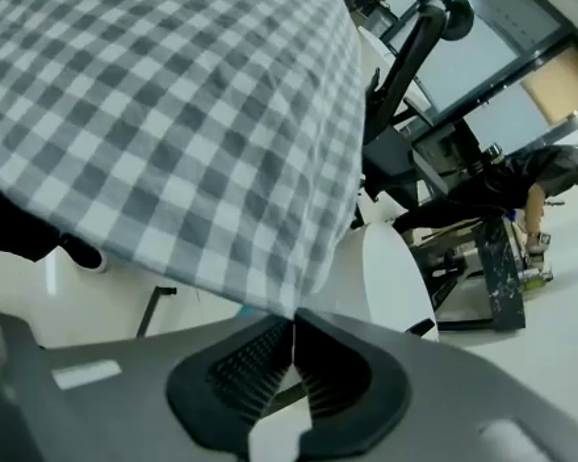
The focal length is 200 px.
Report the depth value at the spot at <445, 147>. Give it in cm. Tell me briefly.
Seen from the camera, the spot at <445, 147> lies at a depth of 200.1 centimetres.

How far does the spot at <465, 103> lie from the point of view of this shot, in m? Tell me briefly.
The depth of the spot at <465, 103> is 1.540 metres.

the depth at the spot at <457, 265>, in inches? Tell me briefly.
The spot at <457, 265> has a depth from the camera of 34.3 inches.

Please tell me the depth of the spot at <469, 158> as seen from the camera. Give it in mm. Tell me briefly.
In this image, the depth of the spot at <469, 158> is roughly 1774 millimetres.

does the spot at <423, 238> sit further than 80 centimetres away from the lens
Yep

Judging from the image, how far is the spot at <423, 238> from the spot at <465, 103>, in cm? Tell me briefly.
The Euclidean distance from the spot at <423, 238> to the spot at <465, 103> measures 170.5 centimetres.

